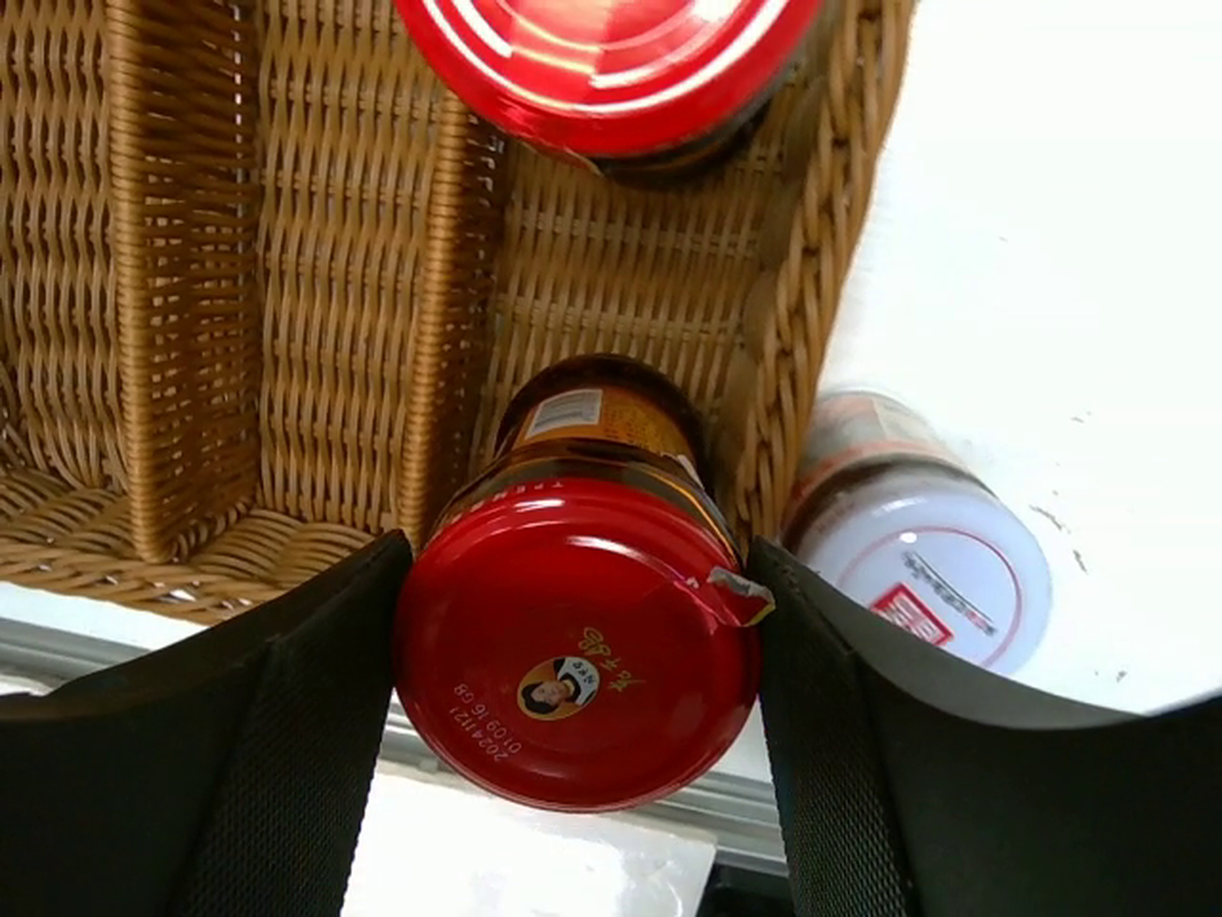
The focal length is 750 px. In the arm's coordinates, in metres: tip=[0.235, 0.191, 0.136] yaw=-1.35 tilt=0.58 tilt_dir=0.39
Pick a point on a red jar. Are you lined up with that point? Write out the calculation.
Red jar: pixel (579, 673)
Going straight down, the gripper lands at: (579, 552)
Gap right in the picture ≈ 0.007 m
Gap up in the picture ≈ -0.002 m
Picture right, in the arm's axes = (cos(yaw), sin(yaw)) = (cos(-1.35), sin(-1.35)) = (0.219, -0.976)
Picture up, in the arm's axes = (-sin(yaw), cos(yaw)) = (0.976, 0.219)
Move = gap right × picture right + gap up × picture up = 0.007 × (0.219, -0.976) + (-0.002) × (0.976, 0.219) = (0.000, -0.007) m
Goal = tip + move = (0.235, 0.191) + (0.000, -0.007) = (0.235, 0.184) m
Length of the move = √(0.000² + (-0.007)²) = 0.007 m
Lined up (within 0.02 m)? 0.007 < 0.02, so yes
